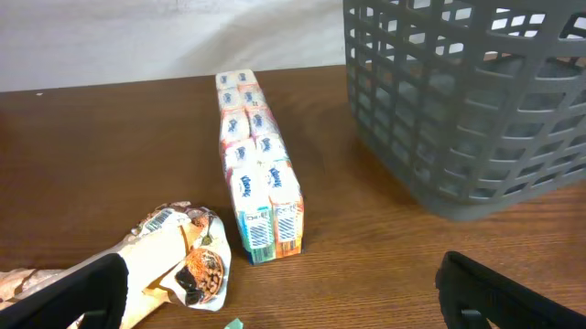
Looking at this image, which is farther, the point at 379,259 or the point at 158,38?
the point at 158,38

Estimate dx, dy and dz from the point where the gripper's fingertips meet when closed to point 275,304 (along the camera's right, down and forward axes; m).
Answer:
(-0.014, 0.079, 0.144)

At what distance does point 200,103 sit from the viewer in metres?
0.509

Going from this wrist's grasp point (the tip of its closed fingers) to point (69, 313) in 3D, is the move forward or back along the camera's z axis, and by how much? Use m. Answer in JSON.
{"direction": "back", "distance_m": 0.026}

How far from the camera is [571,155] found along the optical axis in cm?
25.6

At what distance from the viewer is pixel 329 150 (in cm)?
39.2

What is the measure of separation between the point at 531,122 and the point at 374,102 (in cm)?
14.9

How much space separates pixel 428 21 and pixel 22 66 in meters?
0.708

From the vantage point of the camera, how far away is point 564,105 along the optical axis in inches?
7.25

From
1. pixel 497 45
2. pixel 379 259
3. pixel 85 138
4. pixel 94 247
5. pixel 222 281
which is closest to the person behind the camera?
pixel 497 45

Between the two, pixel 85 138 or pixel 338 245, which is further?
pixel 85 138

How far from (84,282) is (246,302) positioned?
0.187 meters

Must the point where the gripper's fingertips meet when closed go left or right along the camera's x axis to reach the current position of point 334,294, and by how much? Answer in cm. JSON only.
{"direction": "right", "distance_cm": 3.5}

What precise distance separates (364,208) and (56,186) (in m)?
0.372

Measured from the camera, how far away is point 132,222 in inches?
12.32

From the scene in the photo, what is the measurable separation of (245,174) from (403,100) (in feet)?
0.508

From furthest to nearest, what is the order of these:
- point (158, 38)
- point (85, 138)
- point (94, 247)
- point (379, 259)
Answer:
point (158, 38), point (85, 138), point (94, 247), point (379, 259)

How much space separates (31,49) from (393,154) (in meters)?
0.659

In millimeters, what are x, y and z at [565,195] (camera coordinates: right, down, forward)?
(286, 31, 309)

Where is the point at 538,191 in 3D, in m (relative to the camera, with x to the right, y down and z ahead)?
(0.241, 0.026, 0.288)

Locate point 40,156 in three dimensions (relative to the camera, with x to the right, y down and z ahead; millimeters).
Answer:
(-356, -12, 415)

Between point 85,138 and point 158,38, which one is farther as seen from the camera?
point 158,38

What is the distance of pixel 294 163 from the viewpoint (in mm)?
376

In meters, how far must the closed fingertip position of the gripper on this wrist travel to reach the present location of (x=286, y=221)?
0.143

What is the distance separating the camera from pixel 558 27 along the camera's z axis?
146mm

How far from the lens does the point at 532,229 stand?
0.917ft

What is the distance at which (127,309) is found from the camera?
22.3cm
